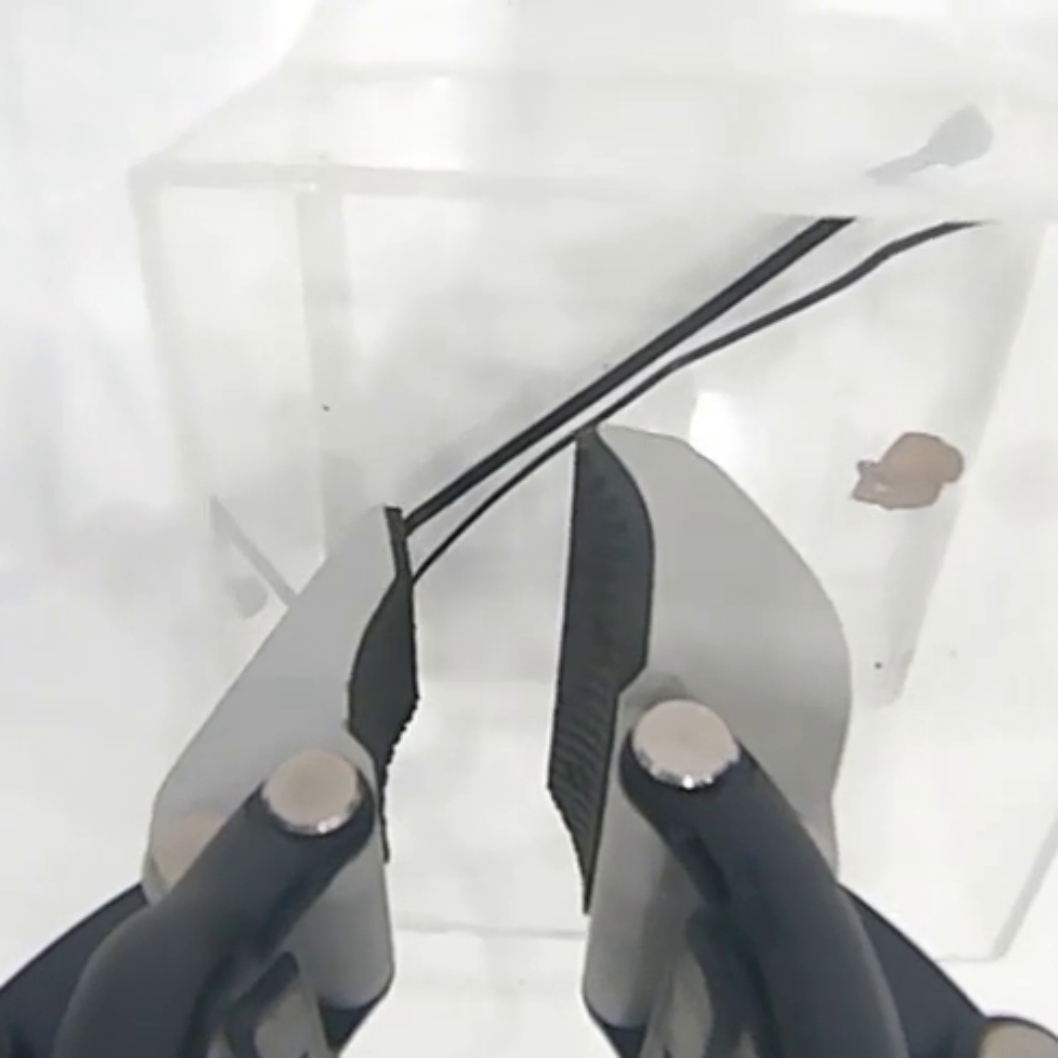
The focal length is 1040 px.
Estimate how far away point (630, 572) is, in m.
0.104
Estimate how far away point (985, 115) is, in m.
0.115
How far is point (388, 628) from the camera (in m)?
0.110
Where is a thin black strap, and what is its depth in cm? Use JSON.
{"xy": [749, 286], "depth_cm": 12.5}
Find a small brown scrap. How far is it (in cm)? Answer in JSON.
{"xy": [901, 477], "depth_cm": 14.2}
